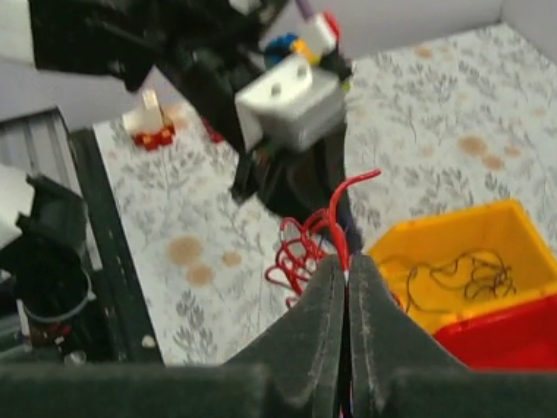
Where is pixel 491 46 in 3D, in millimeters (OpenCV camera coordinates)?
(355, -272, 919)

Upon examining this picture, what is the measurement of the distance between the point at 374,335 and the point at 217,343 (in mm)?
516

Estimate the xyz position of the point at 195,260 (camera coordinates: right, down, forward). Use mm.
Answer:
(-90, 57, 657)

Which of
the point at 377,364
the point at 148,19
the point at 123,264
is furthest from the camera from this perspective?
the point at 123,264

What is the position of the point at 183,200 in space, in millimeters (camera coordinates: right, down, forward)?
(-112, -11, 717)

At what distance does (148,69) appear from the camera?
15.38 inches

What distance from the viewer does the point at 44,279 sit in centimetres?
54.4

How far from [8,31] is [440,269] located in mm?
463

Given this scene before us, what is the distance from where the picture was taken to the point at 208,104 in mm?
403

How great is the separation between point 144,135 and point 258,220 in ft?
0.663

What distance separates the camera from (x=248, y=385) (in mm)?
36

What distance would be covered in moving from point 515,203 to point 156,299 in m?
0.393

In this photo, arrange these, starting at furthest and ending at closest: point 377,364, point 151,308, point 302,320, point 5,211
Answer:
point 151,308, point 5,211, point 302,320, point 377,364

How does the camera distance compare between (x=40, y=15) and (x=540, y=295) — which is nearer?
(x=40, y=15)

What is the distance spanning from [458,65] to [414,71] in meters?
0.076

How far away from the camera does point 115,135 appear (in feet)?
2.621

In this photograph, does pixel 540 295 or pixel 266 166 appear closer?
pixel 266 166

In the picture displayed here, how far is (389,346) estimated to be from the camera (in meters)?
0.085

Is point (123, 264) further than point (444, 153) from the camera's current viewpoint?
No

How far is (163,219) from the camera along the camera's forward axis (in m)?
0.699

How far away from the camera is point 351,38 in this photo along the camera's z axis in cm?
93.8

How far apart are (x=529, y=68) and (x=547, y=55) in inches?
2.15

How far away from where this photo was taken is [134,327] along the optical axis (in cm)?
61.3
